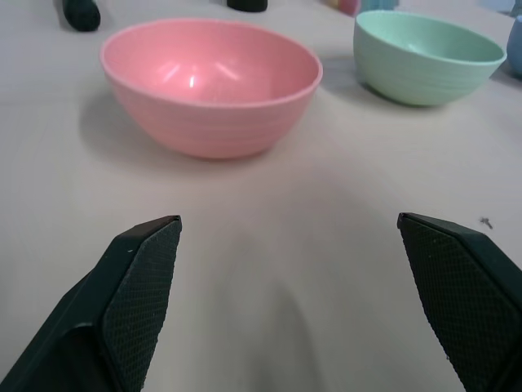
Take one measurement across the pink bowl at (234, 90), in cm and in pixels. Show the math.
Physical size ≈ 11.7 cm
Edge pixels: (107, 77), (309, 99)
Apparent size = √((309 - 107)² + (99 - 77)²) = 203 px
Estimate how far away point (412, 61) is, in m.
0.26
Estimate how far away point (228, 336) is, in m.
0.14
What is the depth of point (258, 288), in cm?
15.6
